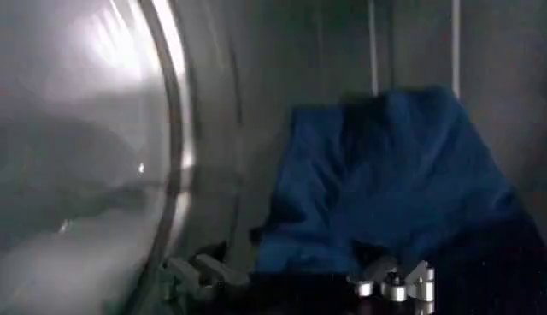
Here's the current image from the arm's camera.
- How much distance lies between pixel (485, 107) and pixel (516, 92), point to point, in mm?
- 26 mm
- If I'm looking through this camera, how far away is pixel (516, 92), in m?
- 0.255 m
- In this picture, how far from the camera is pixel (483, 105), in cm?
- 26.5 cm
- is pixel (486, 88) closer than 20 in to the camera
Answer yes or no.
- yes
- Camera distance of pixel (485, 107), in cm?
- 26.5 cm
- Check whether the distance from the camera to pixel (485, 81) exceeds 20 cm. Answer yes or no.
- yes
